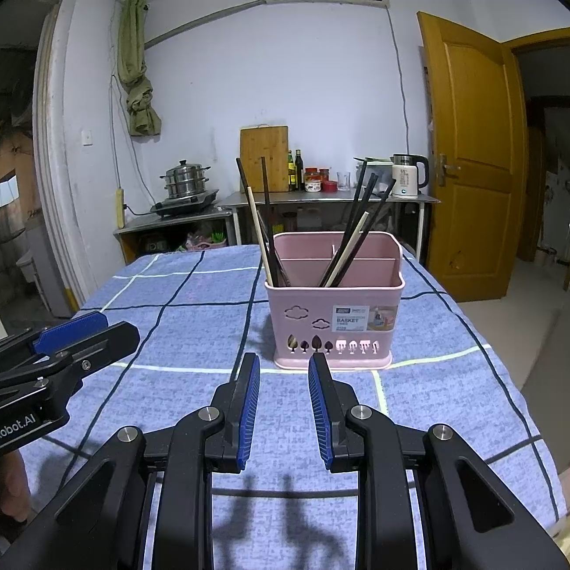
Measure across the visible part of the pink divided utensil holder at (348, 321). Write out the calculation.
Physical size ≈ 13.6 cm
Edges: (269, 300), (399, 300)
Apparent size = 399 - 269 = 130 px
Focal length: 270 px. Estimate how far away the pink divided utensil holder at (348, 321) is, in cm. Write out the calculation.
Distance = focal length * physical size / apparent size = 270 * 13.6 / 130 = 28.2 cm
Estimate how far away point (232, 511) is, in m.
0.17
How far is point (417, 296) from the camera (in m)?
0.42
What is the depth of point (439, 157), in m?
1.17
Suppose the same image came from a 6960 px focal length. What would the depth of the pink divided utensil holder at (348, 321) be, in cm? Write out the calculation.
Distance = focal length * physical size / apparent size = 6960 * 13.6 / 130 = 728.1 cm
